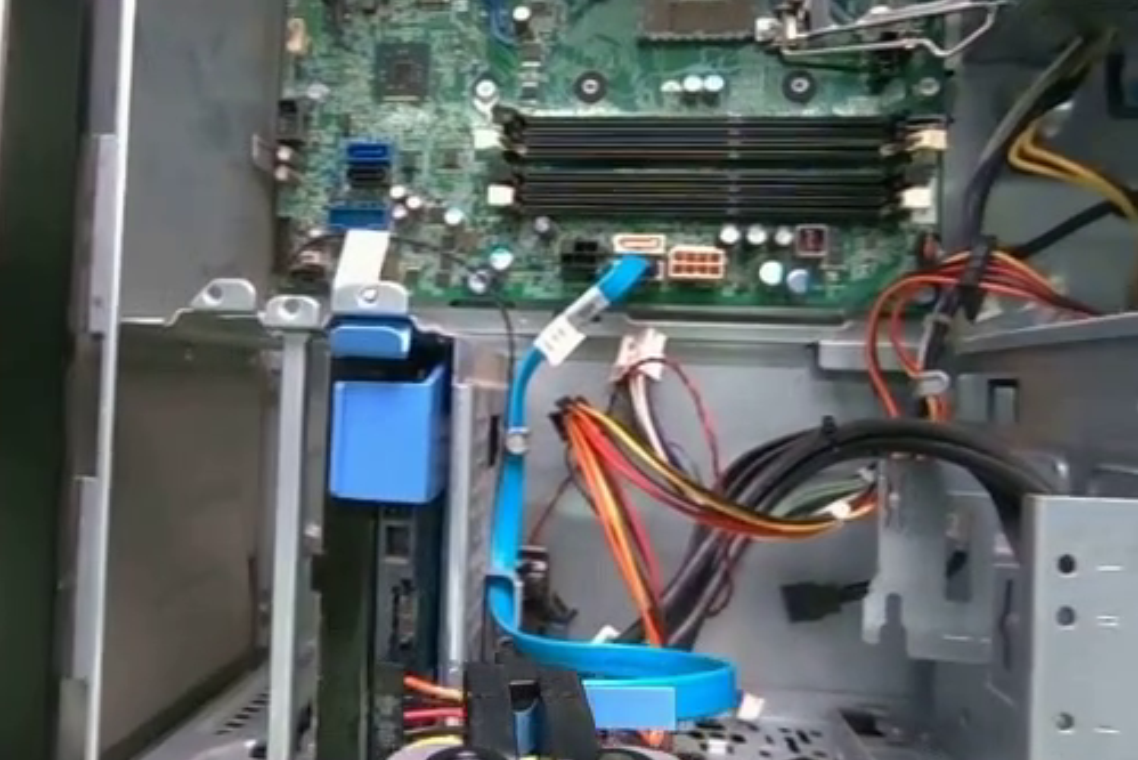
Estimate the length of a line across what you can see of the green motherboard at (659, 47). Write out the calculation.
True span ≈ 23.9 cm
Edge pixels: (287, 35), (942, 57)
Span in pixels = sqrt((942 - 287)^2 + (57 - 35)^2) = 655 px
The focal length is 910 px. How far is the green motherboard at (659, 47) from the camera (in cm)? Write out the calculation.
Depth = focal length * true span / span in pixels = 910 * 23.9 / 655 = 33.2 cm
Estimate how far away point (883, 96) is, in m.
0.318
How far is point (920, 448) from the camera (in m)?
0.258
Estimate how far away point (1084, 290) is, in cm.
31.5
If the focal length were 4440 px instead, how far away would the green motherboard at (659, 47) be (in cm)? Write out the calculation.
Depth = focal length * true span / span in pixels = 4440 * 23.9 / 655 = 162.0 cm
